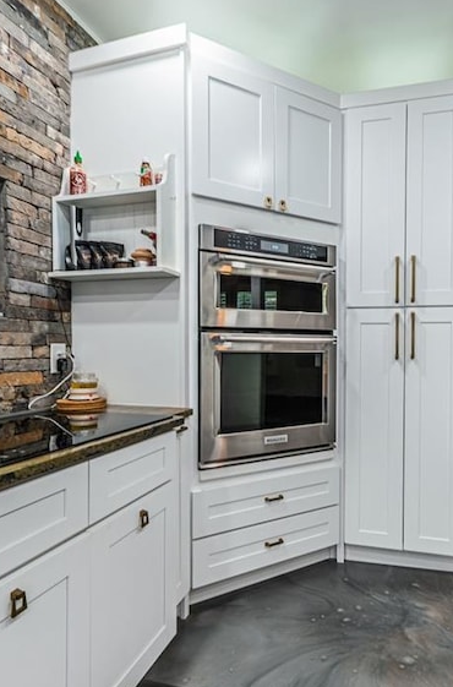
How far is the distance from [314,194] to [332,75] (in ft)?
3.38

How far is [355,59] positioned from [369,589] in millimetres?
2890

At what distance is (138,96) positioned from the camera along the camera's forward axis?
7.23 feet

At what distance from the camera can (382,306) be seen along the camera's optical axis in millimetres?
2366

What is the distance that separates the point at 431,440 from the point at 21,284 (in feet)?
6.70

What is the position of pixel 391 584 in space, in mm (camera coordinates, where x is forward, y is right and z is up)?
(2149, 822, -1200)

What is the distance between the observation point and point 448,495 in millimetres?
2204

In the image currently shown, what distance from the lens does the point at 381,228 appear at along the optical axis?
7.82 ft

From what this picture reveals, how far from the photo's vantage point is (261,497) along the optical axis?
85.3 inches

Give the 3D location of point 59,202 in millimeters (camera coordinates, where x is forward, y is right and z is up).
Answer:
(2201, -723, 616)

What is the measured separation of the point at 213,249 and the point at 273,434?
90 centimetres

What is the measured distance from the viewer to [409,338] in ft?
7.55

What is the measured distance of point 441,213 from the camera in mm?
2267

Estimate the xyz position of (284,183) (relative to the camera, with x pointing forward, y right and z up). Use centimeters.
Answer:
(229, 30, 78)

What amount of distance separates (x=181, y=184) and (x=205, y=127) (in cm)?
28

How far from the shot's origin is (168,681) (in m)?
1.59

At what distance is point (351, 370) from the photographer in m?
2.42

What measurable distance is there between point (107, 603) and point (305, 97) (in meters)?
2.36
